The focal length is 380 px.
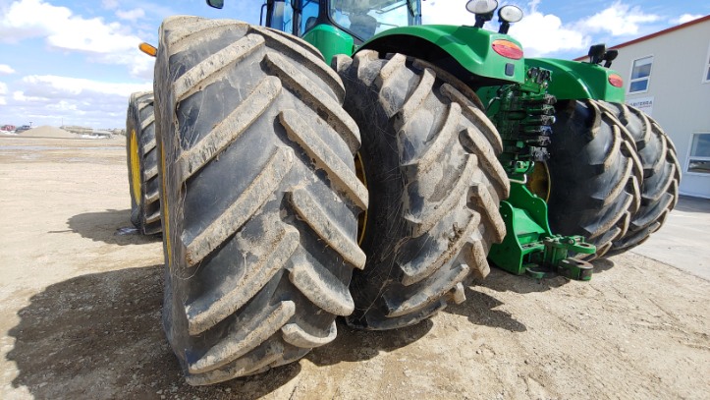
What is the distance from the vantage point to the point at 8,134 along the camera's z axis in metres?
43.1

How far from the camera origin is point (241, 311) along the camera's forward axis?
1166 millimetres

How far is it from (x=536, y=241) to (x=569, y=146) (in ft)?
2.52

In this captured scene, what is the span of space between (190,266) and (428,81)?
1.21m

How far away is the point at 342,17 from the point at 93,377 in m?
2.56

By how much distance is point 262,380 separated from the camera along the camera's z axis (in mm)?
1617

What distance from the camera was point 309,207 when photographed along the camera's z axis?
3.86 feet

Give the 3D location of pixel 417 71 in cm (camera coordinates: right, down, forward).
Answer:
(29, -60, 178)

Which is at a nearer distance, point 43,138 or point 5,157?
point 5,157

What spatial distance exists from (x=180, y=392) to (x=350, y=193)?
1.10m

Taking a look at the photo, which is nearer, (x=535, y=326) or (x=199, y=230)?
(x=199, y=230)

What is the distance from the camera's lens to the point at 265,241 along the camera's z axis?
3.73 feet

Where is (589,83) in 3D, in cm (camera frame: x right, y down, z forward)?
(162, -80, 263)

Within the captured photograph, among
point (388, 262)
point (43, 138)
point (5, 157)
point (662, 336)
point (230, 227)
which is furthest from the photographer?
point (43, 138)

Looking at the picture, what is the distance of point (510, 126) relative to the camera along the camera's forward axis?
8.08 feet

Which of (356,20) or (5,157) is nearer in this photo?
(356,20)

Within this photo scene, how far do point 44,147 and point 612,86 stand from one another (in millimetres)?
24794

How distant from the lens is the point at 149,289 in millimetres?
2535

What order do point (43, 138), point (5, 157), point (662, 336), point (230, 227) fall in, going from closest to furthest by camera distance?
point (230, 227)
point (662, 336)
point (5, 157)
point (43, 138)

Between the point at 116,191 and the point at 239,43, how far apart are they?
687cm

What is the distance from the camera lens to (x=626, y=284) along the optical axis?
3.04 m

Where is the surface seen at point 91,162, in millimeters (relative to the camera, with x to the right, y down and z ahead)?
(-8450, -1198, 12273)

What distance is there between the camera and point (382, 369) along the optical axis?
1.75 metres
